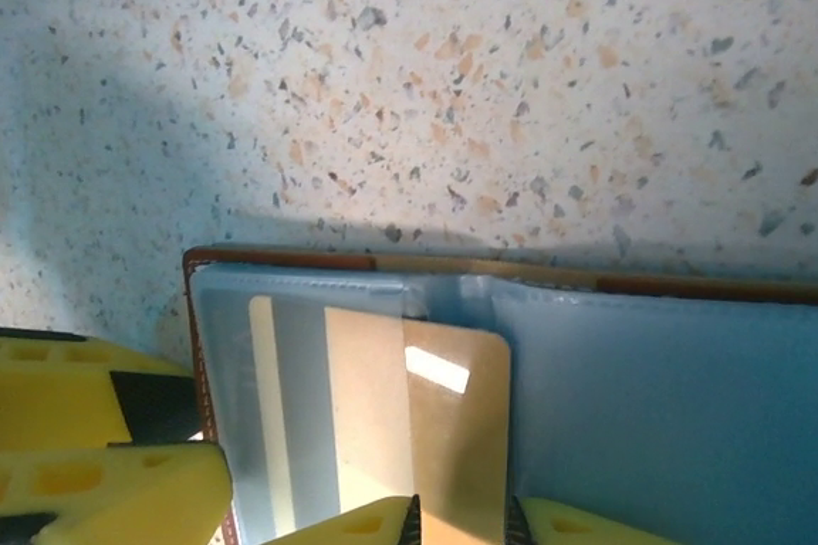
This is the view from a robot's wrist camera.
Hit the grey-blue inner pocket at (682, 426) sideways toward the farthest side edge of the frame. Which way is that, left or right?
A) right B) left
B
On a slide of this picture viewed from its printed side, which way from the gold credit card at (455, 440) is the grey-blue inner pocket at (682, 426), left or right?
A) left B) right
B
